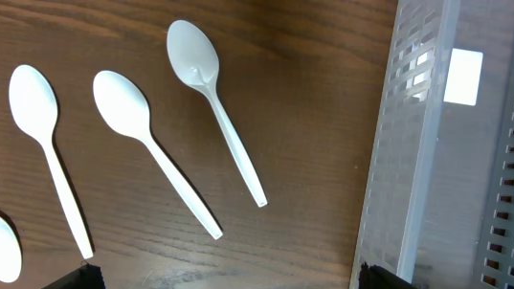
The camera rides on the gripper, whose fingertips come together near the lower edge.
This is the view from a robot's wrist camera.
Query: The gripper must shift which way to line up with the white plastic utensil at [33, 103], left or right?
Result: Left.
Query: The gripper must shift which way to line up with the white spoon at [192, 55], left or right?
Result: Left.
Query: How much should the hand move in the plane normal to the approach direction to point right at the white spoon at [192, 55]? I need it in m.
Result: Left by 0.029 meters, up by 0.046 meters.
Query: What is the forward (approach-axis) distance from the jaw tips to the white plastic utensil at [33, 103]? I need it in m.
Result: Around 0.182 meters.
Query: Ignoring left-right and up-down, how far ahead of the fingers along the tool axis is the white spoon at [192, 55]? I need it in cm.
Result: Around 20.0 centimeters.
